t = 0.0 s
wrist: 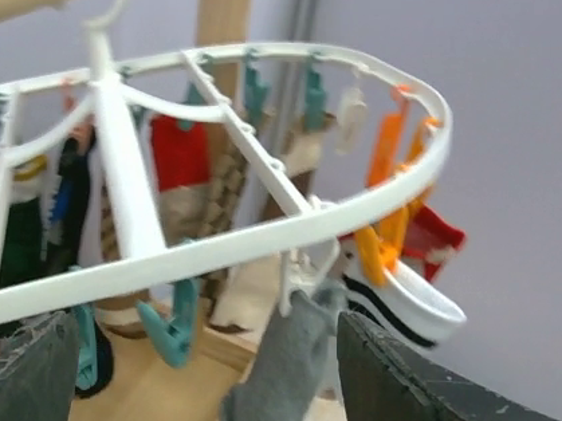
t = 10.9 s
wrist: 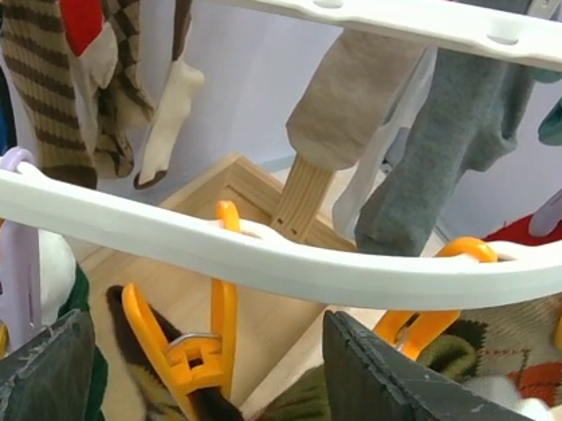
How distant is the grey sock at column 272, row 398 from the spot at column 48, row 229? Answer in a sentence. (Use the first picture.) In the real scene, the spot at column 48, row 229 and the grey sock at column 272, row 398 are separated by 9.4 inches, point to point.
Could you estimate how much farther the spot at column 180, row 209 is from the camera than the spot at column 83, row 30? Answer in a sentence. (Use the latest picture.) The camera's distance to the spot at column 180, row 209 is greater than its distance to the spot at column 83, row 30 by 11.6 inches.
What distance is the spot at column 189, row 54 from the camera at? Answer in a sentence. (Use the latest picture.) From where the picture was taken, the spot at column 189, row 54 is about 24.8 inches away.
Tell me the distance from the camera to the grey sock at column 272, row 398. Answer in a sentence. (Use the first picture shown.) The grey sock at column 272, row 398 appears at a camera distance of 14.1 inches.
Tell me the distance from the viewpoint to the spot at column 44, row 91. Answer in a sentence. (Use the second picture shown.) The z-distance from the camera to the spot at column 44, row 91 is 15.8 inches.
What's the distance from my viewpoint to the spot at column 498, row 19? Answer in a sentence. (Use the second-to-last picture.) Looking through the camera, the spot at column 498, row 19 is about 26.6 inches away.
